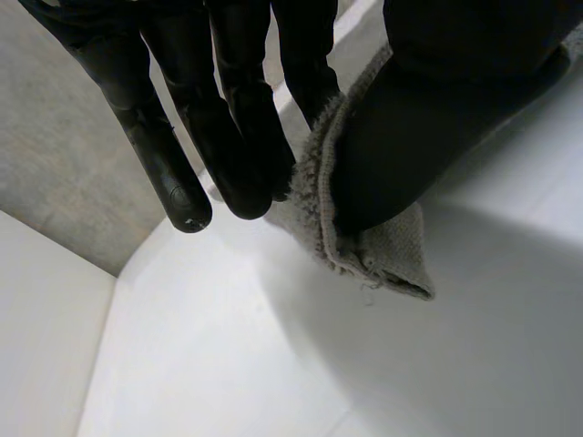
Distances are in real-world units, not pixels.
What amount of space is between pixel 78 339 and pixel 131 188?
26.1cm

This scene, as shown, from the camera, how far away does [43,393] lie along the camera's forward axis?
1.098 ft

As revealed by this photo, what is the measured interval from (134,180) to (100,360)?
0.986 ft

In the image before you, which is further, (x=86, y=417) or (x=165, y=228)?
(x=165, y=228)

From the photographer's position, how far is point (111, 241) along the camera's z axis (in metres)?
0.611

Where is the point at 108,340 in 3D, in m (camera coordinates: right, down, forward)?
(-0.216, 0.141, 0.418)

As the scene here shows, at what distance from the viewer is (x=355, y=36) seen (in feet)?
1.562

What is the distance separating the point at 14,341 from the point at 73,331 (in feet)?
0.236

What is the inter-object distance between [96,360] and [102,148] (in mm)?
324

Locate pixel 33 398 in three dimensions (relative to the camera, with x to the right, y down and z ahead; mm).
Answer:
(-237, 162, 324)

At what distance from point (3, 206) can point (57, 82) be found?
20.8 centimetres

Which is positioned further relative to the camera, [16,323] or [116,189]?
[116,189]

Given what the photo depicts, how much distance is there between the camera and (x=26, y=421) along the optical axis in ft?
0.999

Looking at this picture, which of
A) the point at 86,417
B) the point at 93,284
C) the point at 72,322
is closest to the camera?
the point at 86,417

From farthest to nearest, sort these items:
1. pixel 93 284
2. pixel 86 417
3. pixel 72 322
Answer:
pixel 93 284 > pixel 72 322 > pixel 86 417

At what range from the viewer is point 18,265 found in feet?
1.495

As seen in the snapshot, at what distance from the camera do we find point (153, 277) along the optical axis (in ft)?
1.451

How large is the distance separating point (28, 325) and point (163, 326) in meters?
0.184

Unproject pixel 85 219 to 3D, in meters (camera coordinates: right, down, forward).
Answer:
(-0.342, -0.003, 0.586)

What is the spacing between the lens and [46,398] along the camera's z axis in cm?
33.3

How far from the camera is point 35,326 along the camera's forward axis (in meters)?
0.394

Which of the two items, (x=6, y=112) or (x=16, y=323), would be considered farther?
(x=6, y=112)

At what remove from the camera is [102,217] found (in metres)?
0.594
